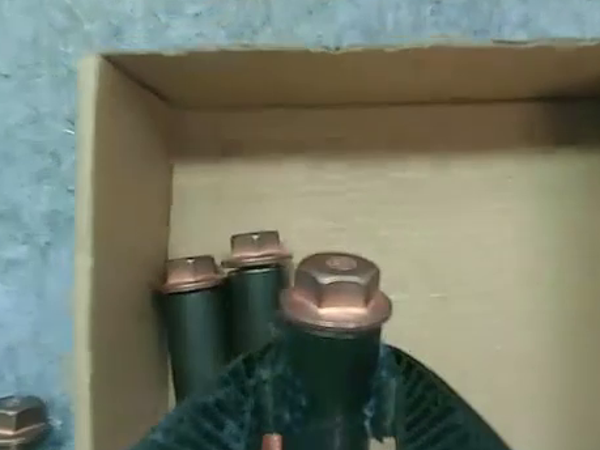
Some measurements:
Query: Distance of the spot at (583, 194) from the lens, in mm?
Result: roughly 182 mm
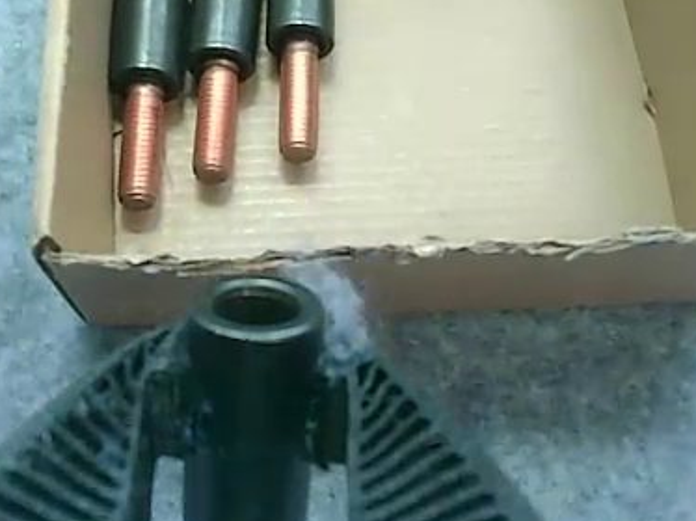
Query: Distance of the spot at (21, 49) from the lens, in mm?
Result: roughly 217 mm
